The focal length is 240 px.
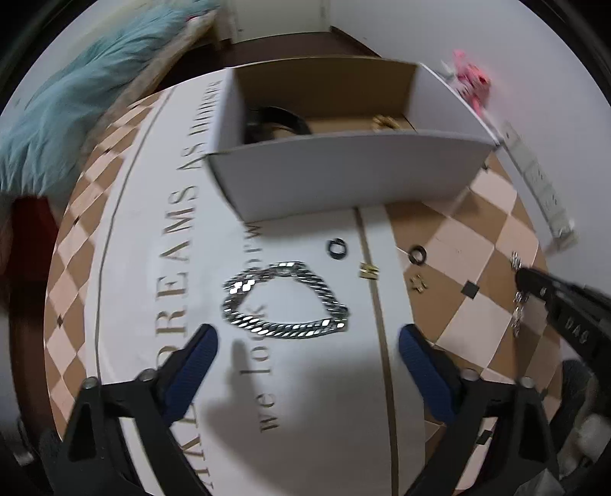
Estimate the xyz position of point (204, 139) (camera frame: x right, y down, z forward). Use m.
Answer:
(-0.104, -0.122, 0.200)

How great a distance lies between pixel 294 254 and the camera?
0.500ft

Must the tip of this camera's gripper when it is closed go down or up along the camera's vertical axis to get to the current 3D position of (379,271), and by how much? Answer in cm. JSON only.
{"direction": "up", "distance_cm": 2.7}

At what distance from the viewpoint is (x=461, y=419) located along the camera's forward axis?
1.77 inches

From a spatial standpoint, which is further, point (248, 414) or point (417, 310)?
point (417, 310)

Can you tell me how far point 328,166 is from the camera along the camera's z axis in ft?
0.387

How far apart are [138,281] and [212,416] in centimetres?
11.3

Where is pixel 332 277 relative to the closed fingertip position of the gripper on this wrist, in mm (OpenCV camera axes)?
(16, -23, 16)

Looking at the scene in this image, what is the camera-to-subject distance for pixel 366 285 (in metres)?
0.144

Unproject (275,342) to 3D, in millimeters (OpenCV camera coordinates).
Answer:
(-19, 50, 132)

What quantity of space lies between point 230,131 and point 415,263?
0.149 meters

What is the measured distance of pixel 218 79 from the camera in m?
0.257

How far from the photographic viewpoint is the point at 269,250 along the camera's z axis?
0.504 feet

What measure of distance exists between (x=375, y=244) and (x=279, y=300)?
0.241 feet

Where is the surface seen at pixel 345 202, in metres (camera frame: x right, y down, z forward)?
(0.026, -0.039, 0.155)

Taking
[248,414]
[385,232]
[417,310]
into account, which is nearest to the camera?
[248,414]

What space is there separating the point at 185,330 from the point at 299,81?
217mm

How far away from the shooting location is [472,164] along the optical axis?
4.82 inches

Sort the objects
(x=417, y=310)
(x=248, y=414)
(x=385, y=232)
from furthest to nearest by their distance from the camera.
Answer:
(x=385, y=232) → (x=417, y=310) → (x=248, y=414)

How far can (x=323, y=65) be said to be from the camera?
149 millimetres

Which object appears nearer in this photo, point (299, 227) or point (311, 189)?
point (311, 189)

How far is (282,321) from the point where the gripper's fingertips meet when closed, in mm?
16

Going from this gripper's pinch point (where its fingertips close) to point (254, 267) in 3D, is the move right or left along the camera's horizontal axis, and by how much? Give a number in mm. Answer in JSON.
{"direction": "left", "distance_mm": 33}

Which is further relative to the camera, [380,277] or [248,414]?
[380,277]

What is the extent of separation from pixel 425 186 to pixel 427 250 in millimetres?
46

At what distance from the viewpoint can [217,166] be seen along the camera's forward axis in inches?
4.07

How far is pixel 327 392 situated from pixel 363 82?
0.249 m
